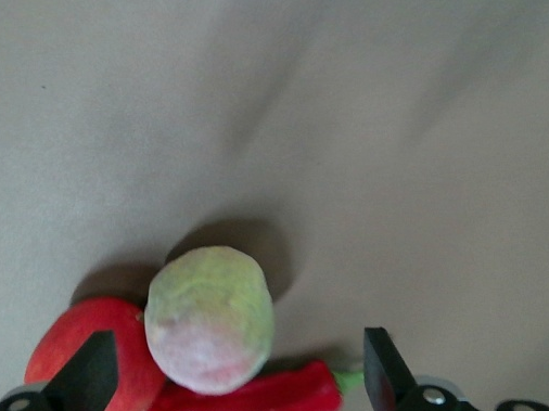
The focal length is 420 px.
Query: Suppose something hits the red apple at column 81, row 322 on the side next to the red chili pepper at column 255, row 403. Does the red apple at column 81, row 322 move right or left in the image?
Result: left
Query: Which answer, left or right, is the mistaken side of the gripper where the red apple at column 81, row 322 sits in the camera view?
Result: right
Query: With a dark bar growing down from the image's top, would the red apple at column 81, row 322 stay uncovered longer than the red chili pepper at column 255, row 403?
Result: no
